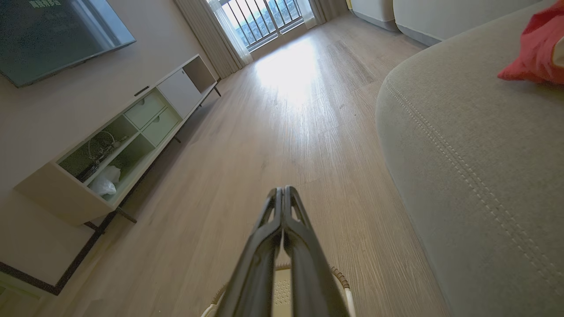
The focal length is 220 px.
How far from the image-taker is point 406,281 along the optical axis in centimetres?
45.0

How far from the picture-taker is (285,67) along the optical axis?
7.271 feet

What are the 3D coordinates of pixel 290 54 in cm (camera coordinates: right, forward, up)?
(10.4, 252.3, 120.3)

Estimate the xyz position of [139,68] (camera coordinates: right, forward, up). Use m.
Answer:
(-1.307, 1.993, 0.832)

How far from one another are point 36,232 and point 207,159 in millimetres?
934

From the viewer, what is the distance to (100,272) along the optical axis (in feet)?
3.393

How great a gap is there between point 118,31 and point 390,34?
2170mm

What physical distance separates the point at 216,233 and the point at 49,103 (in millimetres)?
1353

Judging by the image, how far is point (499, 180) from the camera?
7.43 inches

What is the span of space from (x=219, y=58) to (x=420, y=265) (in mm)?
3567

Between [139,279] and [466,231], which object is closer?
[466,231]

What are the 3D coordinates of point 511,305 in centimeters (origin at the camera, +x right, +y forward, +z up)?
(18.2, 16.3, -11.6)

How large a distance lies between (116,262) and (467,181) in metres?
1.360

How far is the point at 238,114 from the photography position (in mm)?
1783

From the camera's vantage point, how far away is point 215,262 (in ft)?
2.398

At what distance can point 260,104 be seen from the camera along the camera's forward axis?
1710 millimetres

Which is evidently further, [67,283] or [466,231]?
[67,283]

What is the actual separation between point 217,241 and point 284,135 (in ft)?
1.987

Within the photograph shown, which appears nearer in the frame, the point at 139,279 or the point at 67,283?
the point at 139,279

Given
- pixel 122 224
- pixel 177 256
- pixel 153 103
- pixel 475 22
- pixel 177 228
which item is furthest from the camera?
pixel 153 103

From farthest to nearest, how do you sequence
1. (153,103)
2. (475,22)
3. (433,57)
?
(153,103) > (475,22) > (433,57)

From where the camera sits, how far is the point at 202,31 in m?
3.100

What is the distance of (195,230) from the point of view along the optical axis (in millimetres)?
916
